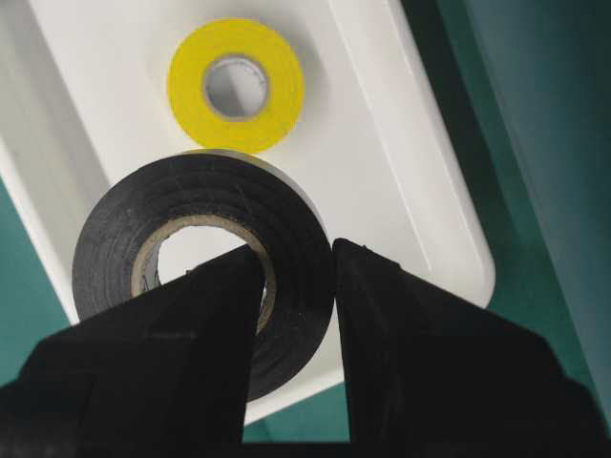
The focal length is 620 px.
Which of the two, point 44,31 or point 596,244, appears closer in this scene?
point 44,31

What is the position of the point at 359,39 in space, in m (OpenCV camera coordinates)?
(0.031, -0.111, 0.343)

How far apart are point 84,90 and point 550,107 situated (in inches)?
10.33

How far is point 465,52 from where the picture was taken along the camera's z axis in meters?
0.360

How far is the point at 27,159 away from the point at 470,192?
0.815ft

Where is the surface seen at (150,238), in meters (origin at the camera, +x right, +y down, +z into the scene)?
(-0.038, 0.000, 0.156)

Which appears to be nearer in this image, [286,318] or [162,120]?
[286,318]

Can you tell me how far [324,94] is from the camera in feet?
1.171

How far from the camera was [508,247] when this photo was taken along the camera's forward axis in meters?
0.382

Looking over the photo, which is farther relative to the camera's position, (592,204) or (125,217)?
(592,204)

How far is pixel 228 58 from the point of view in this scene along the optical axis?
12.94 inches

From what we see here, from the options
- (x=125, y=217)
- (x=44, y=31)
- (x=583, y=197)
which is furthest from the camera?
(x=583, y=197)

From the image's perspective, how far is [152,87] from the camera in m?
0.344

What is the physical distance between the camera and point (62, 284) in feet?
1.023

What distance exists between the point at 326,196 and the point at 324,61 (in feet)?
0.253

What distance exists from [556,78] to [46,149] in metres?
0.287

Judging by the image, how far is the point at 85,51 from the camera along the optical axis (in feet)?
1.104

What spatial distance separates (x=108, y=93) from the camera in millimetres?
341

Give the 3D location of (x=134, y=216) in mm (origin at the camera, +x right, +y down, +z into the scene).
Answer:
(-42, -6, 155)

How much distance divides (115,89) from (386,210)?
16.9 centimetres

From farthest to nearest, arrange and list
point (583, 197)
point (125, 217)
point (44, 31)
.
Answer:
point (583, 197) → point (44, 31) → point (125, 217)

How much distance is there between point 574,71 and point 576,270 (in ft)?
0.385

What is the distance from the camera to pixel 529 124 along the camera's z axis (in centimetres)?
35.7
